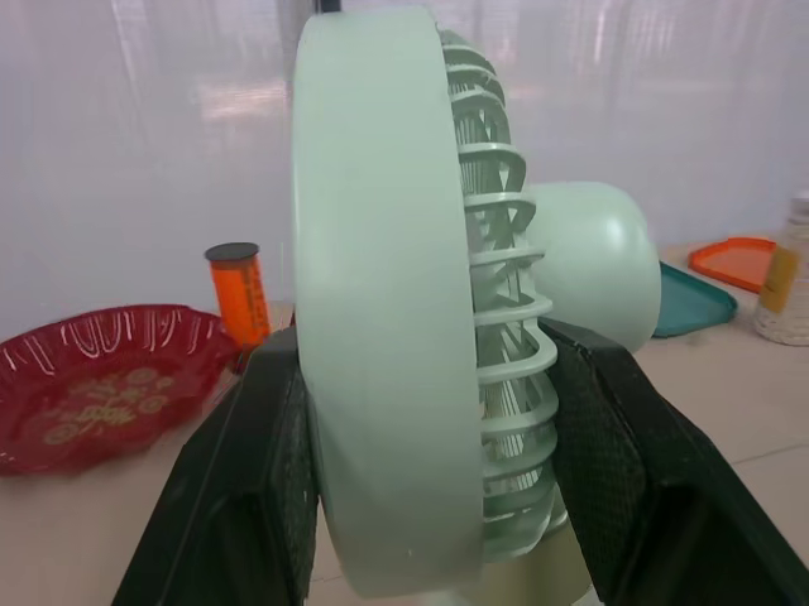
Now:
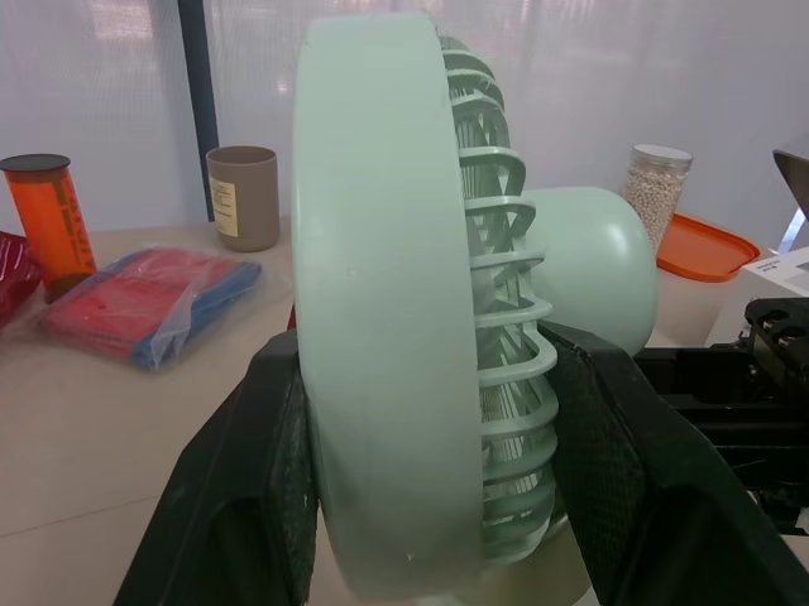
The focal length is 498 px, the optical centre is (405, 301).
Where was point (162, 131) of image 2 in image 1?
hidden
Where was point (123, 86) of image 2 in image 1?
[274, 172]
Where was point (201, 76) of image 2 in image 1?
hidden
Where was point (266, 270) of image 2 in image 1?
hidden
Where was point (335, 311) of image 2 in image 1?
moved
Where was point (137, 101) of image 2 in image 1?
[285, 184]
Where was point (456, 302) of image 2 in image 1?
moved
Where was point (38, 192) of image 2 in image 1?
[231, 276]
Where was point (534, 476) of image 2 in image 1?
on the gripper
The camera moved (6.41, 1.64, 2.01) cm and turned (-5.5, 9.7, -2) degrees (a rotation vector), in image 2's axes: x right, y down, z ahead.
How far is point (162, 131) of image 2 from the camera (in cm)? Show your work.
In image 1: hidden, so can't triangulate
Depth by eye ≈ 65.1 cm
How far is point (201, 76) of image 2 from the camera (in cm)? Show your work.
In image 1: hidden, so can't triangulate
Depth by eye ≈ 60.9 cm
